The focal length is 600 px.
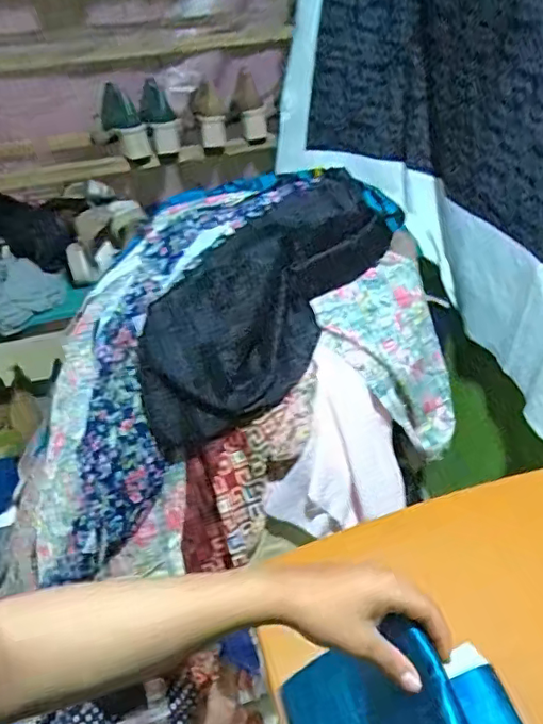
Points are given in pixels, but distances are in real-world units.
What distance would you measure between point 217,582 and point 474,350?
101.5cm

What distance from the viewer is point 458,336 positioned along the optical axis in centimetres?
128.1

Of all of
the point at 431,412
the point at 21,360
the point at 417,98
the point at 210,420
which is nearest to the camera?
the point at 210,420

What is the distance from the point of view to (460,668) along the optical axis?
1.848 feet

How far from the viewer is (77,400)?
898mm

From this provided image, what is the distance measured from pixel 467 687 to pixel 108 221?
3.711 ft

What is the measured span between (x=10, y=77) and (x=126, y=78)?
22.4cm

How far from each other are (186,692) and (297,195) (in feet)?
2.985

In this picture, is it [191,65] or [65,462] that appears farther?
[191,65]

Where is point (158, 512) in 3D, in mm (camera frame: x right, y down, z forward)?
(-169, 225, 893)

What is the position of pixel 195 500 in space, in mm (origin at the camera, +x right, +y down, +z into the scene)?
(-112, 205, 883)

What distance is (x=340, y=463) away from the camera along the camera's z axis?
0.903 m

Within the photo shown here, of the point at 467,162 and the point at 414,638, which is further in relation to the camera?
the point at 467,162

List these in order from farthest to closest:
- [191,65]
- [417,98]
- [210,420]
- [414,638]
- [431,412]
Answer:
[191,65] > [417,98] > [431,412] > [210,420] > [414,638]

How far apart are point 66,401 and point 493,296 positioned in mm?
783

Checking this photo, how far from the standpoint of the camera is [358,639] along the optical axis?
16.24 inches

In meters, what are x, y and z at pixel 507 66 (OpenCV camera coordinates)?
(0.364, -0.456, 0.933)

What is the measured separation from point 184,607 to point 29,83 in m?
1.105

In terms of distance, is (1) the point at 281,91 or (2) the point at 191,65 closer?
(1) the point at 281,91

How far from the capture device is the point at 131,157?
1248mm

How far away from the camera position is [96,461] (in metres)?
0.853

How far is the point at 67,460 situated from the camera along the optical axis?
2.918ft

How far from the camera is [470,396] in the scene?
134.0 cm
